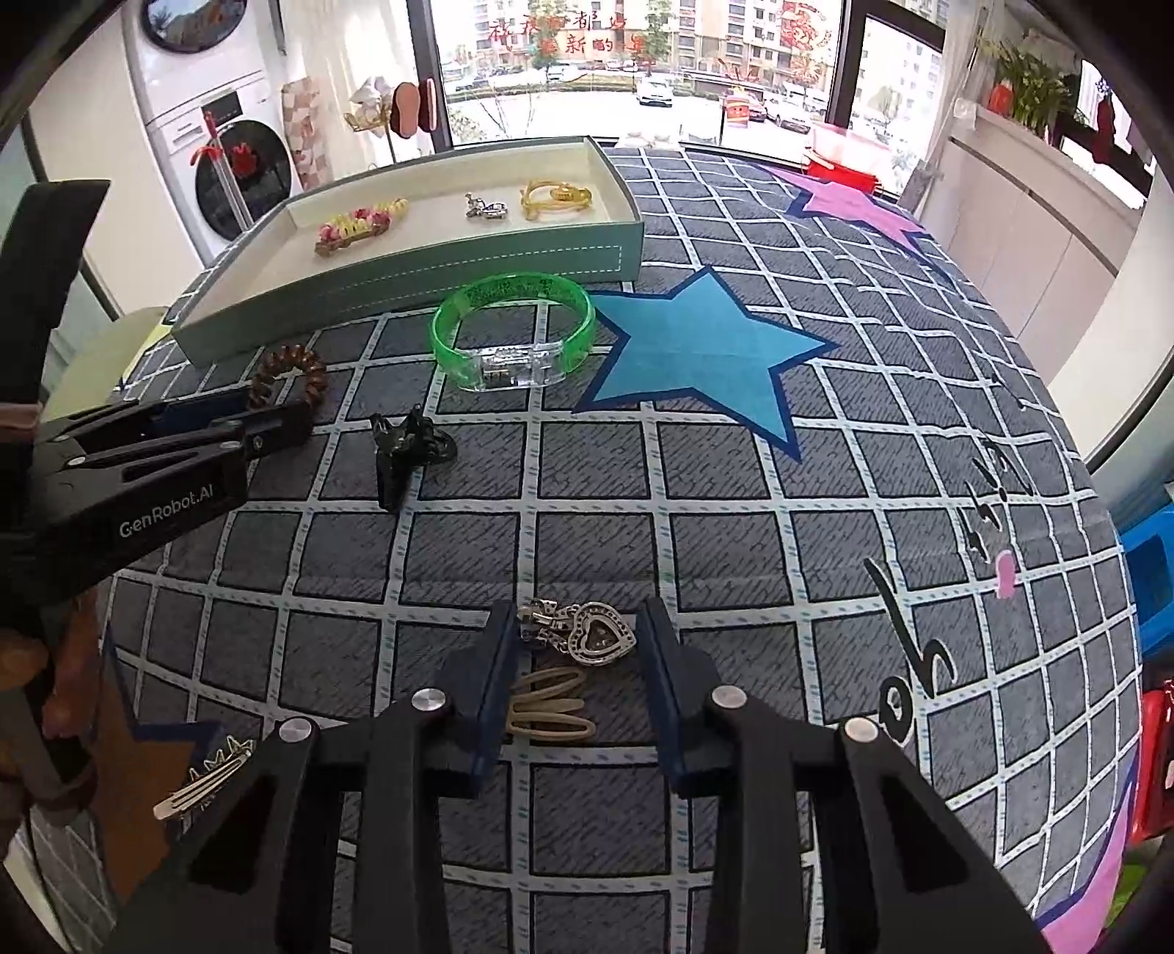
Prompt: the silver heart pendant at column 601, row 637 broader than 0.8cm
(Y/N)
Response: Y

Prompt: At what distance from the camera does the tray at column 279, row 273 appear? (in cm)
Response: The camera is 26.1cm from the tray at column 279, row 273.

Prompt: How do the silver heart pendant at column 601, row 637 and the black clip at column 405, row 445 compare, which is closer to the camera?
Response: The silver heart pendant is closer to the camera.

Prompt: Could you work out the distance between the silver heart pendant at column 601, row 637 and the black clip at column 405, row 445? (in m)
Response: Roughly 0.090m in a straight line.

